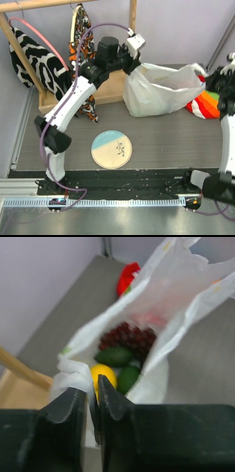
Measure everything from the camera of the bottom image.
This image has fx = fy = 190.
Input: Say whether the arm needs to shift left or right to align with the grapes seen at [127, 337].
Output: right
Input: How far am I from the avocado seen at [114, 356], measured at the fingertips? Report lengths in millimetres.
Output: 336 millimetres
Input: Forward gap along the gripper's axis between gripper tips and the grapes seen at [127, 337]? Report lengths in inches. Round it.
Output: 11 inches
